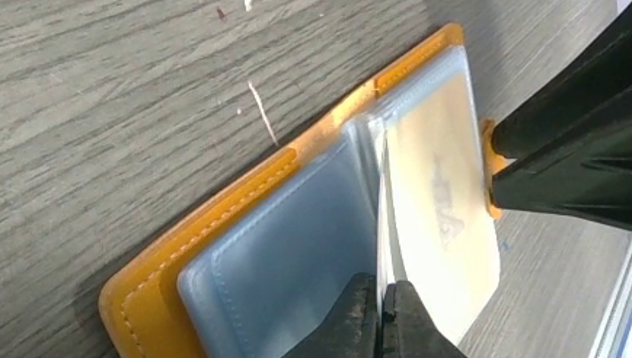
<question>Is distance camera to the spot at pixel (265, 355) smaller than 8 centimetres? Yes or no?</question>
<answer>No.</answer>
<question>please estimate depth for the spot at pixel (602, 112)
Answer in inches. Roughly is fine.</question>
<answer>7 inches.</answer>
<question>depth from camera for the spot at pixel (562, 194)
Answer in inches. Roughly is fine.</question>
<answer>8 inches.</answer>
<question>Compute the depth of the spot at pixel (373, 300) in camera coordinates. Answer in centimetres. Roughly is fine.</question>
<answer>12 centimetres.</answer>
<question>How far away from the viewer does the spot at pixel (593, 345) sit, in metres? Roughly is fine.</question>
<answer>0.42 metres.</answer>
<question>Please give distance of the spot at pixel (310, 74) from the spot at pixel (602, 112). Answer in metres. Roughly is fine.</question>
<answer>0.09 metres.</answer>
